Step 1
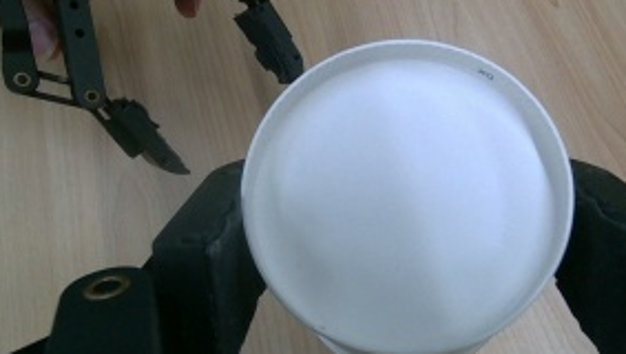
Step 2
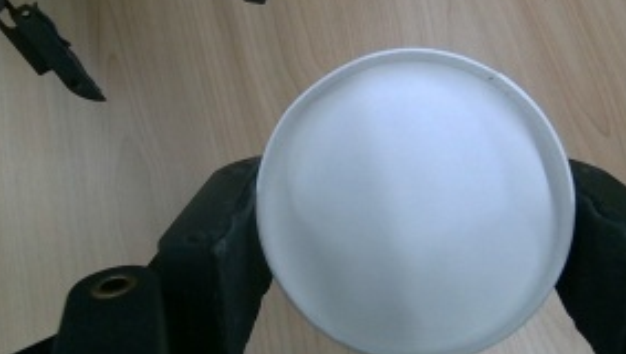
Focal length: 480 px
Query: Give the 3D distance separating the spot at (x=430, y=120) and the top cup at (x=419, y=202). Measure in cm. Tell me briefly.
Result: Just about 1.5cm.
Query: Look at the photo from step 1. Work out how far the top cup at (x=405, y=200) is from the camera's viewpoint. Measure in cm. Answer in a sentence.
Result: I'd estimate 7.6cm.
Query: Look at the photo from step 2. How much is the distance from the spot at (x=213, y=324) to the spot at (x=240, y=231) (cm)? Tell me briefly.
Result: Looks like 1.5cm.
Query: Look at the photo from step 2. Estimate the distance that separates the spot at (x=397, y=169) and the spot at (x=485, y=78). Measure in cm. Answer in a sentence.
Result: It comes to 2.3cm.
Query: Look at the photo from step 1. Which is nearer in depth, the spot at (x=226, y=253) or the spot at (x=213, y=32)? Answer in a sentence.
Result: The spot at (x=226, y=253) is nearer the lens.
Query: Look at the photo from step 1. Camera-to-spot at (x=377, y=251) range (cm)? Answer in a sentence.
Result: It's 7.5cm away.
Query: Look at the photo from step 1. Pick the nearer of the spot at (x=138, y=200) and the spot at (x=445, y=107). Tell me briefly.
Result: The spot at (x=445, y=107), by the look of it.
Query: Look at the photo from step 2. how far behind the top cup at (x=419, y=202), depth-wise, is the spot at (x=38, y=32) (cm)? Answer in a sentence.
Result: I'd say 10.2cm.
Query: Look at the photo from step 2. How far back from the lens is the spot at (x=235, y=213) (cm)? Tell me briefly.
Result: 7.9cm.
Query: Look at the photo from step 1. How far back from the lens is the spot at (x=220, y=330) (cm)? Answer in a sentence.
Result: It's about 7.3cm away.
